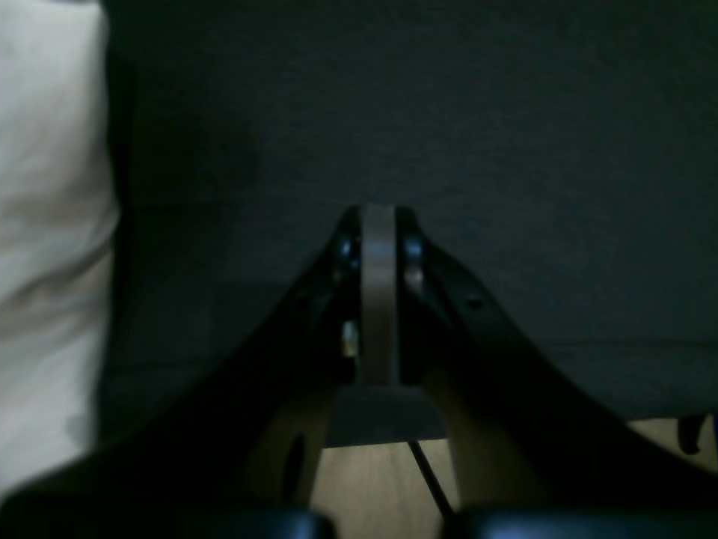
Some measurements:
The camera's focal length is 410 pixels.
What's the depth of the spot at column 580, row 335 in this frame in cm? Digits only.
24.2
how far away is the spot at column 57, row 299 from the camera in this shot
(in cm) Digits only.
18.4
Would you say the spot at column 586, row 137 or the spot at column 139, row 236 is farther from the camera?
spot at column 586, row 137
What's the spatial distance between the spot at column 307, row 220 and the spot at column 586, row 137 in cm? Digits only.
16.1
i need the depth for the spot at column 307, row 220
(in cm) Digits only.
19.8
